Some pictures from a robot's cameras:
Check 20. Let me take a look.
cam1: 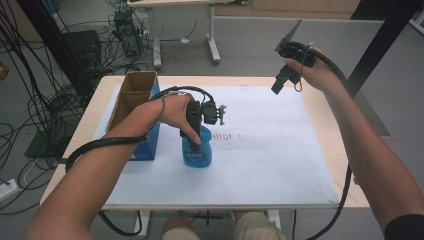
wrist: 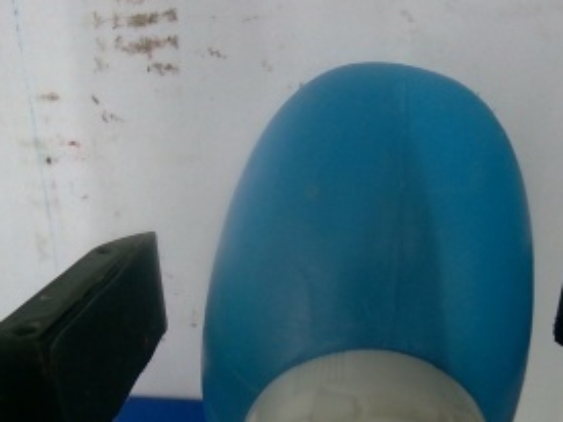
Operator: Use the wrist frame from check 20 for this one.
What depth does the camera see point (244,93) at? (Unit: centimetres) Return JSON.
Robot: {"estimate_cm": 21.7}
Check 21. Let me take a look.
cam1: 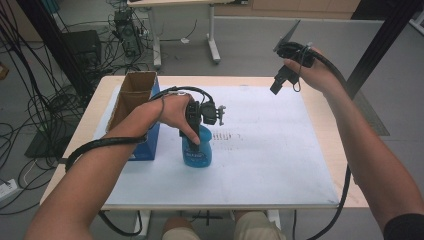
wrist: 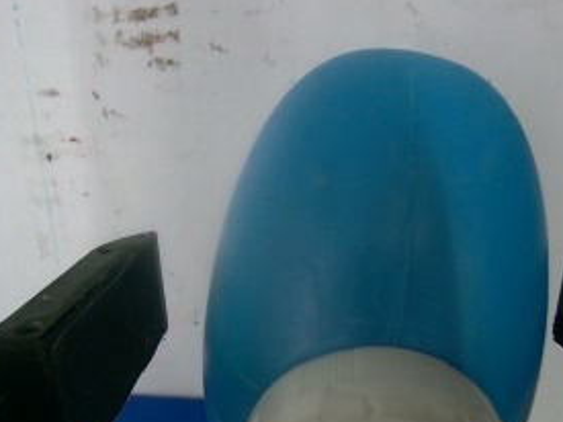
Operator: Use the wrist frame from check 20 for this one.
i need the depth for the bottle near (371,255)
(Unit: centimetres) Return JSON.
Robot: {"estimate_cm": 7.2}
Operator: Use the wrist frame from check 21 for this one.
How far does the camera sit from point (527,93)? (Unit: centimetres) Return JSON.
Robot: {"estimate_cm": 20.1}
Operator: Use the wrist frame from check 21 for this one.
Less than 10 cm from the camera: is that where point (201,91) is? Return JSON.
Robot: {"estimate": false}
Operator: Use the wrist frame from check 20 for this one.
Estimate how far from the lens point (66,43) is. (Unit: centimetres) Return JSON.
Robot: {"estimate_cm": 22.0}
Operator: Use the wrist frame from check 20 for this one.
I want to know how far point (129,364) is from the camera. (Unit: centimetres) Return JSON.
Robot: {"estimate_cm": 8.5}
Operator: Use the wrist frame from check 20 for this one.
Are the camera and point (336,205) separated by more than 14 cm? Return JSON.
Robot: {"estimate": false}
